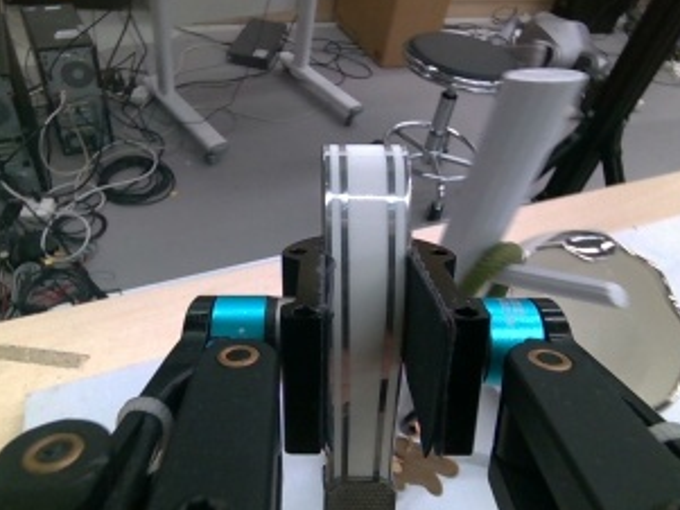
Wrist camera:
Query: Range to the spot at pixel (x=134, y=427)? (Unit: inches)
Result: Maybe 2.4 in.
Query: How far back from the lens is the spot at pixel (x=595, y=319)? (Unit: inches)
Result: 14.3 in from the camera.
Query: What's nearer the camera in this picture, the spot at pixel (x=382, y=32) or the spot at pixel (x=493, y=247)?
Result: The spot at pixel (x=493, y=247) is closer.
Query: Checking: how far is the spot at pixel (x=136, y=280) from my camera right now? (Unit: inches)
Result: Maybe 47.6 in.
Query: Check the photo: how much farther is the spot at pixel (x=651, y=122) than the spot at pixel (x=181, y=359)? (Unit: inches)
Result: 86.7 in more distance.
